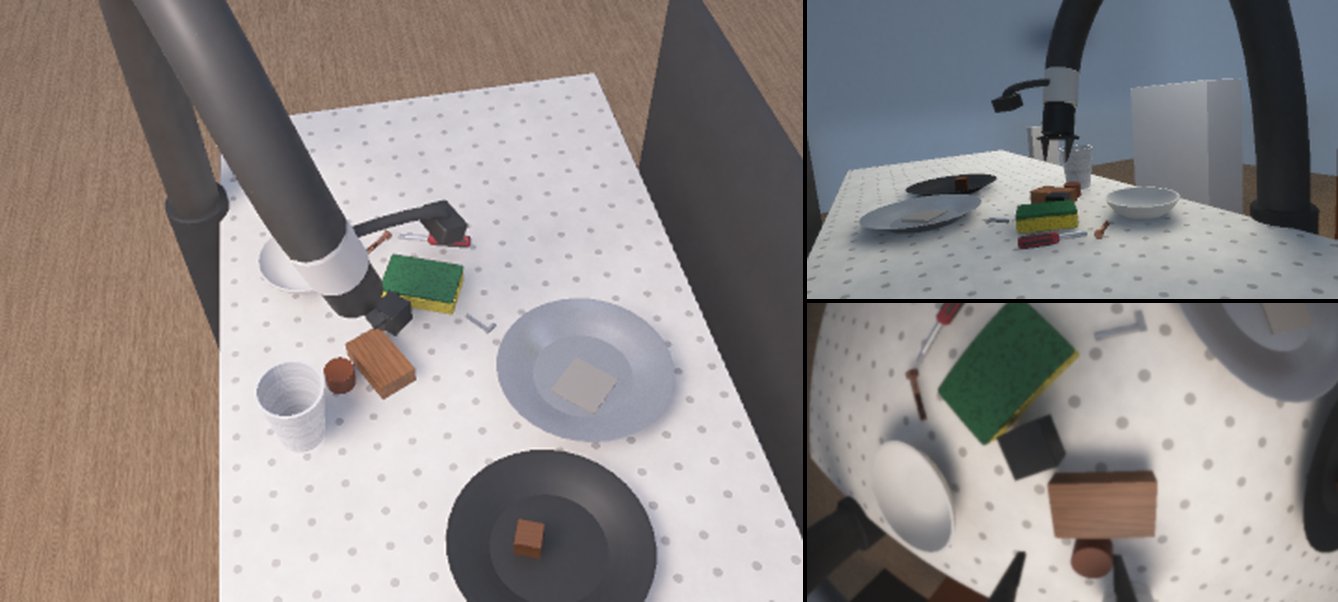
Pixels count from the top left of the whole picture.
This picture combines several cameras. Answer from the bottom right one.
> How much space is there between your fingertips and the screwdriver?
8.2 inches
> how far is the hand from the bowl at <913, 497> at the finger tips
8.3 inches
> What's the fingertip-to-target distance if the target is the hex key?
6.1 inches
